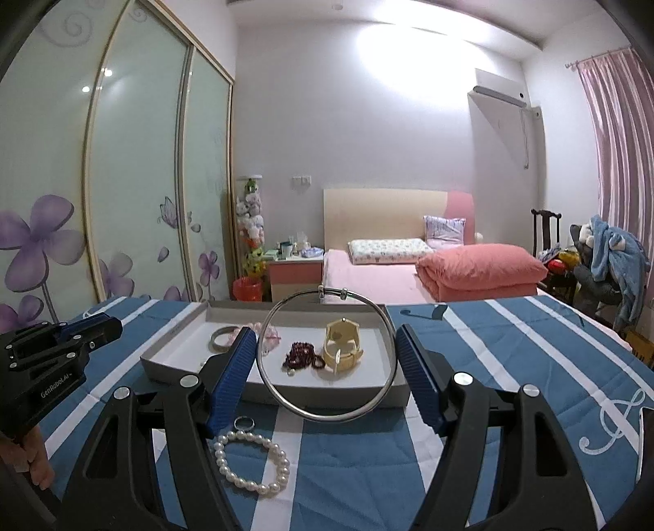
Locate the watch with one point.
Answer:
(342,347)

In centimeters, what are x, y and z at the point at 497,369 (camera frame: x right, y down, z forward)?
(22.7, 13.9, 25.8)

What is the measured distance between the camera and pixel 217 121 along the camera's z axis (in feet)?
5.938

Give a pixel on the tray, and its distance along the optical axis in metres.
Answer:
[171, 358], 0.302 metres

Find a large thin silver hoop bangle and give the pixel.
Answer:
(327, 413)

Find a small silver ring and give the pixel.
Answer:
[243,424]

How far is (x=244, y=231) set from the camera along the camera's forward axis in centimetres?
214.5

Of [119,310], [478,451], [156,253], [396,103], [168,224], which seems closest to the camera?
[478,451]

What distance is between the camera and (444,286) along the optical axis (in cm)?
115.7

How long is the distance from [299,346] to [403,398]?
0.166m

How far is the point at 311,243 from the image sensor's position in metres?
2.343

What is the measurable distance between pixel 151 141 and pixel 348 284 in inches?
57.52

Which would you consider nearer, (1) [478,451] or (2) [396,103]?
(1) [478,451]

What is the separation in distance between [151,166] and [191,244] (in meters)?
0.624

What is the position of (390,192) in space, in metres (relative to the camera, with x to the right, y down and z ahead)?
(0.571, -0.656, 2.169)

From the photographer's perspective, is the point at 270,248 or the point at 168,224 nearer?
the point at 168,224

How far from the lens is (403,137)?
2093 mm

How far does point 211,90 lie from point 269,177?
39.50 inches

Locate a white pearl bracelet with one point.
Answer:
[251,464]

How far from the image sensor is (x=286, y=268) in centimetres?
205.7

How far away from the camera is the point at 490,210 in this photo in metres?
2.212

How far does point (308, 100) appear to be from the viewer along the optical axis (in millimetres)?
2027
